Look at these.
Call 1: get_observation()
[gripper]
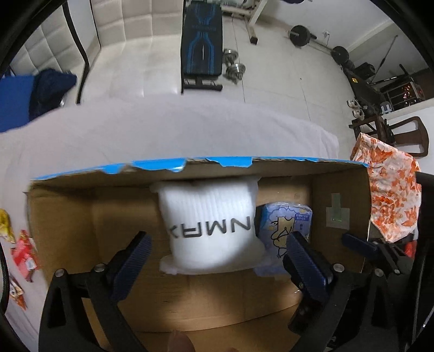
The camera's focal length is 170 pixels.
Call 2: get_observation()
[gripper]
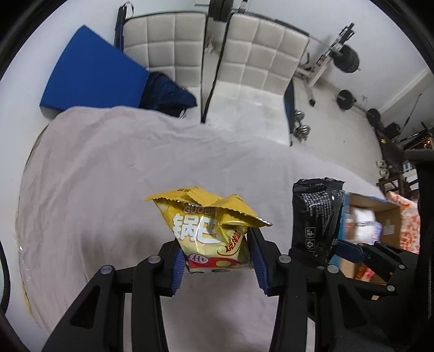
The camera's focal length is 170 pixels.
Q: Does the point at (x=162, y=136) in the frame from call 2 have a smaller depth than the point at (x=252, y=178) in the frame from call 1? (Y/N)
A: N.
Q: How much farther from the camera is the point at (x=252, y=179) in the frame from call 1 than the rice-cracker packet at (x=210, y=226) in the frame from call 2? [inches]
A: 2.7 inches.
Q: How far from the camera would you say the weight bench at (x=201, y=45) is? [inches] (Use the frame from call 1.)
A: 32.4 inches.
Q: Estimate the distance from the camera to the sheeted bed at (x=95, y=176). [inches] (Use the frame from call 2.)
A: 10.9 inches.
